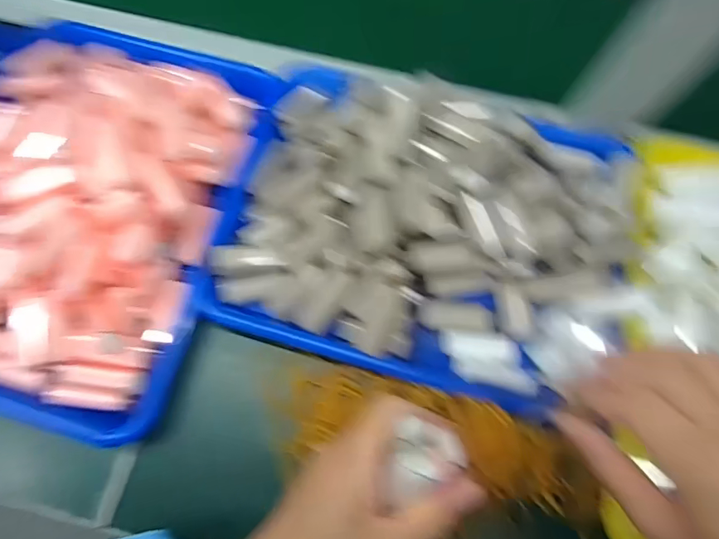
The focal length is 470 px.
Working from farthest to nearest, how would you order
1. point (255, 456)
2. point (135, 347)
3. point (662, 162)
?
point (662, 162) → point (255, 456) → point (135, 347)

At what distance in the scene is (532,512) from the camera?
0.341 meters

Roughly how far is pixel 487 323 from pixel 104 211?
0.977ft

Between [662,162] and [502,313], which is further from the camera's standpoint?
[662,162]

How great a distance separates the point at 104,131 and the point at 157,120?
1.62 inches

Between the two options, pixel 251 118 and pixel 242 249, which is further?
pixel 251 118

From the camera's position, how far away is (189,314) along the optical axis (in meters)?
0.344

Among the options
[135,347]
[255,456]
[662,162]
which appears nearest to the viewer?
[135,347]

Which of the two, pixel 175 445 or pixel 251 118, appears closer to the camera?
pixel 175 445

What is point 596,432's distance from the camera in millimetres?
264

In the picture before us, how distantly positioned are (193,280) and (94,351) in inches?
3.36

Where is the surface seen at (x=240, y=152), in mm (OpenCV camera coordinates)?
(-101, -99, 388)

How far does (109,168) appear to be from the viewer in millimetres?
324

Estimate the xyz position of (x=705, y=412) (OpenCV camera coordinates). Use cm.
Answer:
(16.3, 6.8, 23.3)

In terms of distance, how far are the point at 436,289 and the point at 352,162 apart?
119mm

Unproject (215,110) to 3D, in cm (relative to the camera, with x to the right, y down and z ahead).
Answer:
(-12.1, -13.3, 38.4)

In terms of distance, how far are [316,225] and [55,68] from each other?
0.929ft

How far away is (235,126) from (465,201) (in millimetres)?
200

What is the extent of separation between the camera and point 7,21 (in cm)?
40.0

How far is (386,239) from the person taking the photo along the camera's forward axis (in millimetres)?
344

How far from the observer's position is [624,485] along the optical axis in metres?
0.251

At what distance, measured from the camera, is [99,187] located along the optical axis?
12.75 inches

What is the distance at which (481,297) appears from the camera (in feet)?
1.233
